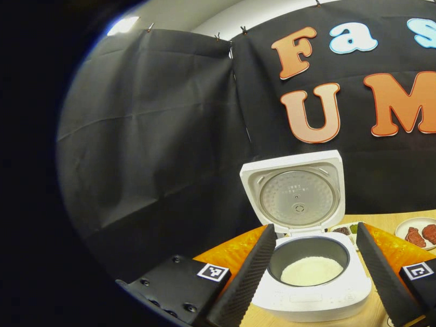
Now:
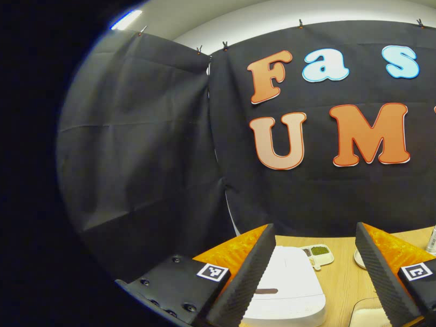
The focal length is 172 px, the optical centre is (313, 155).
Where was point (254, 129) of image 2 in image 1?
[286, 104]
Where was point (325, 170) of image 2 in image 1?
[363, 141]
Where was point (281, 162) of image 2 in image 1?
[316, 135]
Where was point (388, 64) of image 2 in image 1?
[415, 35]
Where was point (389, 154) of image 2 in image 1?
[428, 122]
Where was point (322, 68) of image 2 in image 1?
[349, 40]
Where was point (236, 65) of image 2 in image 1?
[258, 46]
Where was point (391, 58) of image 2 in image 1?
[417, 29]
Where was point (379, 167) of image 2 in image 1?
[419, 137]
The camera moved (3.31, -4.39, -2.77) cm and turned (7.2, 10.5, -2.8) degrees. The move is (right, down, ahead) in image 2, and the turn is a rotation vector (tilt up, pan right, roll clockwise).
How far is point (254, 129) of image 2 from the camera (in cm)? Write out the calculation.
Same point in image 1: (286, 104)
Lens distortion: too large to triangulate
Depth ≈ 88.9 cm
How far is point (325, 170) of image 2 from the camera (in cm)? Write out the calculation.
Same point in image 1: (363, 141)
Lens distortion: small
With the camera's turn undone = (363, 141) rotated by (-7.2, -10.5, 2.8) degrees = (330, 164)
Shift in y = 164 - 170 = -6 px, too small to triangulate
Depth ≈ 81.2 cm
